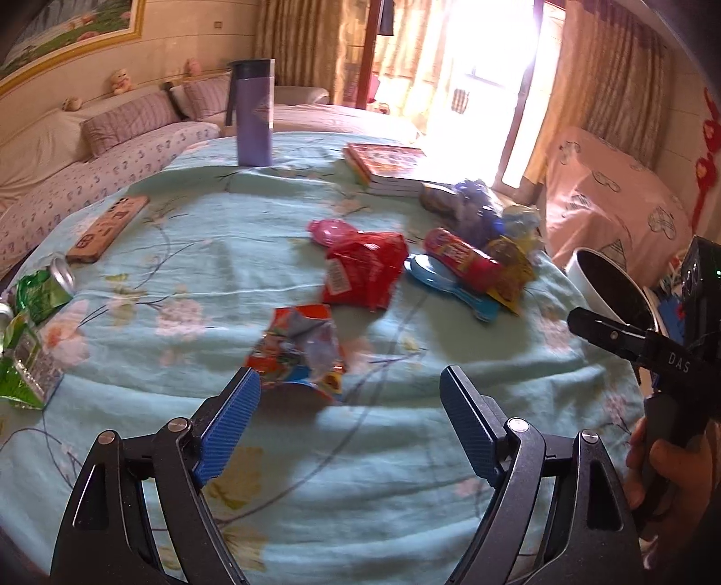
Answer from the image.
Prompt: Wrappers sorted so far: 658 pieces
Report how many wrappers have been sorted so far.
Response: So far, 658 pieces have been sorted.

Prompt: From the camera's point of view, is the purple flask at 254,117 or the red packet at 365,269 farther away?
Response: the purple flask

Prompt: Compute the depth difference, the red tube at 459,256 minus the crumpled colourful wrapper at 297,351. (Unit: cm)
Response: around 8.8 cm

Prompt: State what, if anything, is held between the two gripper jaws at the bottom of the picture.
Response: Nothing is held; the two jaws are open and empty.

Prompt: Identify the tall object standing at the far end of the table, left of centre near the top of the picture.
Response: It is a tall purple pitcher or flask with a dark handle.

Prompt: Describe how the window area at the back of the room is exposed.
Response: The window area is overexposed, with bright daylight washing it out to white.

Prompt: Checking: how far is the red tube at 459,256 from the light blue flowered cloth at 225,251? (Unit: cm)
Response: around 22.9 cm

